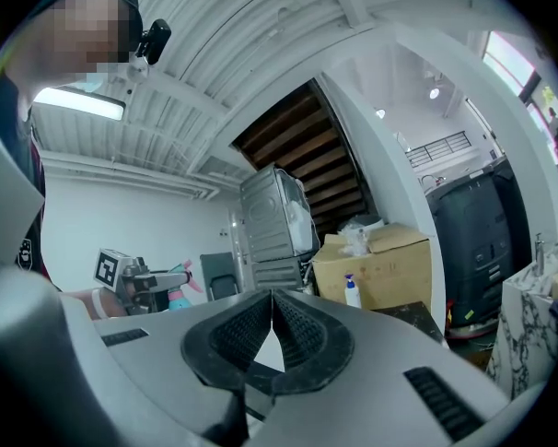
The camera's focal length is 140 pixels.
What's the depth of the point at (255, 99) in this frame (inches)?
It's 43.5 in away.
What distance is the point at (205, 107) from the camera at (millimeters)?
About 1073 mm.
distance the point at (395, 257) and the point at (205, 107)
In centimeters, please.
Roughly 191.0 cm in a straight line.
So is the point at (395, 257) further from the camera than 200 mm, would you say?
yes
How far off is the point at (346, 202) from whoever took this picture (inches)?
Somewhere near 85.8 in.
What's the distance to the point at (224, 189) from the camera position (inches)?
Depth: 110.1 in.
